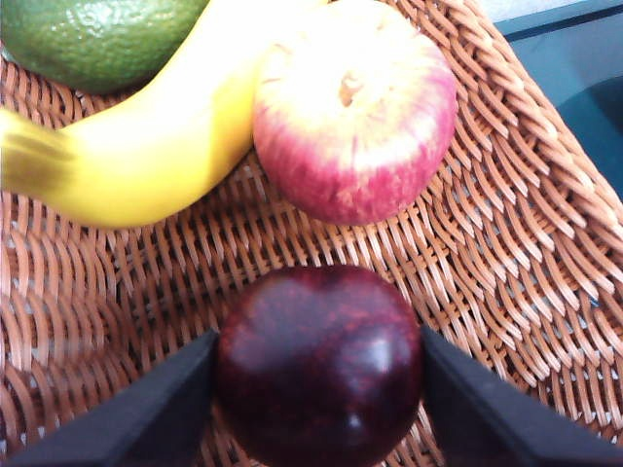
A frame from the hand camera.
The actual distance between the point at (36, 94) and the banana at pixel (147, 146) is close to 83 millimetres.
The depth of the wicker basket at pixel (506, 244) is 162 millimetres.
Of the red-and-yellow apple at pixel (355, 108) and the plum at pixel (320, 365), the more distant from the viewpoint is the red-and-yellow apple.
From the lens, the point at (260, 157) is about 149 millimetres away.
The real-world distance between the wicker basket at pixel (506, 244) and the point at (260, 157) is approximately 94 millimetres.
